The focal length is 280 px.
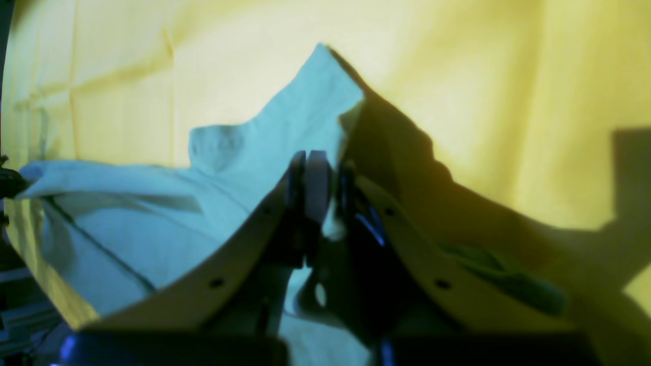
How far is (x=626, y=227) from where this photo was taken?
9.9cm

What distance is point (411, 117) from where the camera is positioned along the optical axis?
0.447 feet

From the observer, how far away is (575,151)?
0.104 metres

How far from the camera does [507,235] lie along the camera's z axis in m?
0.118

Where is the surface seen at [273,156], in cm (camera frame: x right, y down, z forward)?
(-3.1, -1.6, 16.6)

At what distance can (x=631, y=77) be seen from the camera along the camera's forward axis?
0.095 meters

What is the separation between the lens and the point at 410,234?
0.075 metres

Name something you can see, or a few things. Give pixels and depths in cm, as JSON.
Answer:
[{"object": "T-shirt", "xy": [245, 163], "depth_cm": 17.8}]

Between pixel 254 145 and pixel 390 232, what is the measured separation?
0.405ft

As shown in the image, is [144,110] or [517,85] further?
[144,110]

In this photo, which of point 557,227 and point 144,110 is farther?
point 144,110

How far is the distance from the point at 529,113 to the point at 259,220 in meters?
0.113

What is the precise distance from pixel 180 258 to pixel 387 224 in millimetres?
206

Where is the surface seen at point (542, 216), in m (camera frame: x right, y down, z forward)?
(0.087, 0.013, 0.111)

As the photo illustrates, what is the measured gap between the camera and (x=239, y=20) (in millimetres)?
198

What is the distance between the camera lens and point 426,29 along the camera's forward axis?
0.433ft

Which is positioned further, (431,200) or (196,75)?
(196,75)

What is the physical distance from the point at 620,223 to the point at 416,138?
3.19 inches
